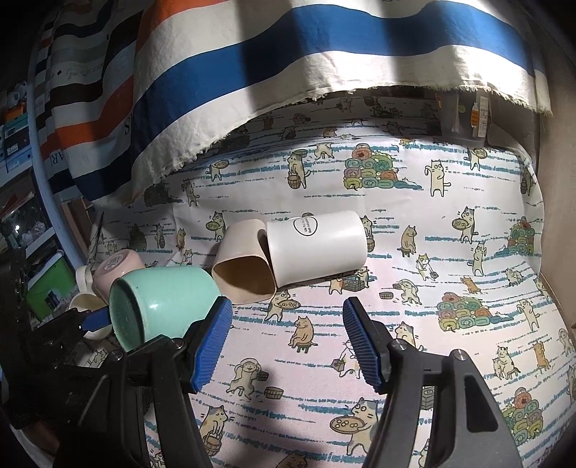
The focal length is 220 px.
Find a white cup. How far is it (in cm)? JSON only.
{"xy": [309, 247], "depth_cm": 23.5}
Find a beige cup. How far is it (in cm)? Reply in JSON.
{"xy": [243, 275], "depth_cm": 28.6}
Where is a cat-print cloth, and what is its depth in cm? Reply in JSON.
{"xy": [453, 218], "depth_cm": 24.3}
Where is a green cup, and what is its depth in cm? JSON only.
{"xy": [157, 301], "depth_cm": 14.1}
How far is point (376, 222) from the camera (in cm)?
28.9
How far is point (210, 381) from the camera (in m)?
0.173
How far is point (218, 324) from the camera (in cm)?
9.3
